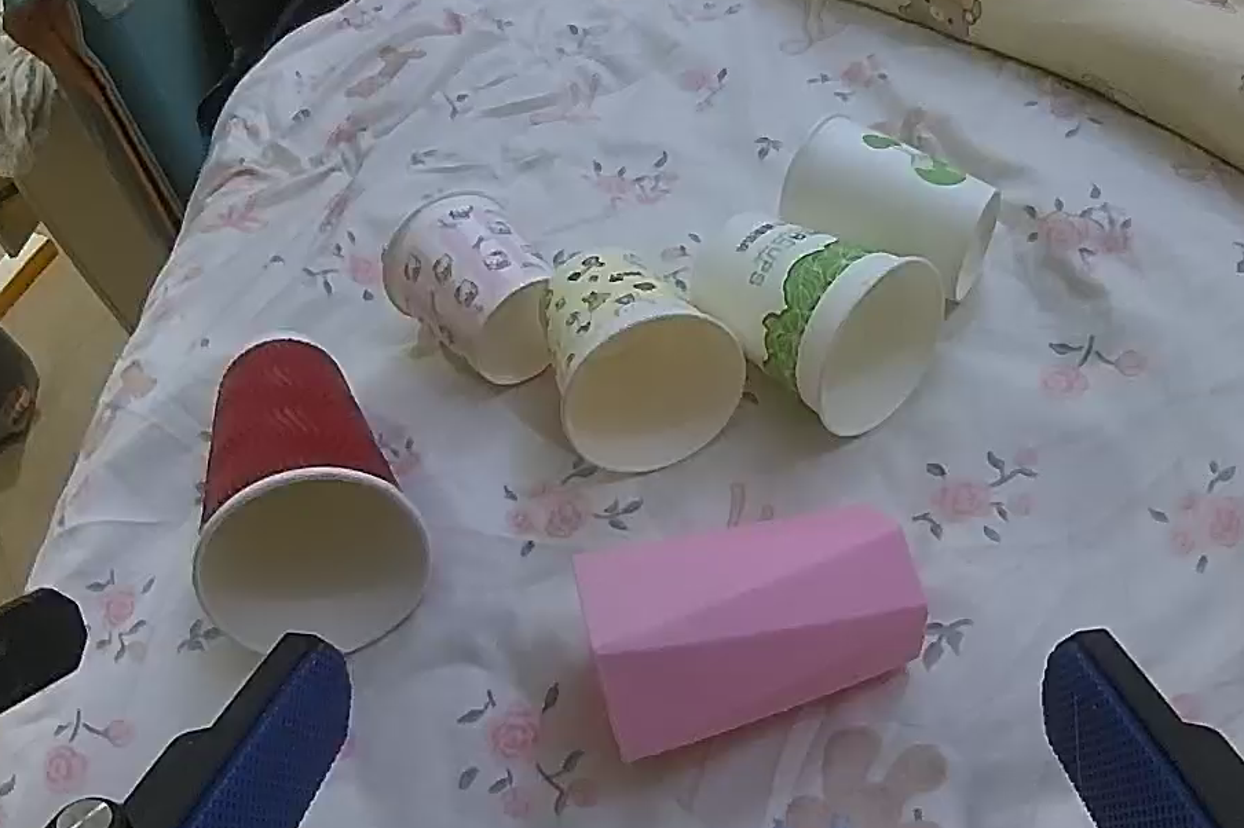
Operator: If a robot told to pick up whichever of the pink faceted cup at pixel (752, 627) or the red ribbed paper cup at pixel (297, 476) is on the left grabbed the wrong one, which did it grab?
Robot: the pink faceted cup
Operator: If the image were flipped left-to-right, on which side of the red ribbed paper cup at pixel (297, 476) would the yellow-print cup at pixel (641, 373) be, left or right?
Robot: left
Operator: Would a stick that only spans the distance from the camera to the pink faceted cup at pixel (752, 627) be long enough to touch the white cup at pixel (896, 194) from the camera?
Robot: no
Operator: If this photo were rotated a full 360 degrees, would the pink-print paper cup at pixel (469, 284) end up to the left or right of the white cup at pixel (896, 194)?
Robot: left
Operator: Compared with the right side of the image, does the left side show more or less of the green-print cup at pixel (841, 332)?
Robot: less
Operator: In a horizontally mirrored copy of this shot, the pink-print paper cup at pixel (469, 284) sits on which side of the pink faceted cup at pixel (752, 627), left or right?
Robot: right
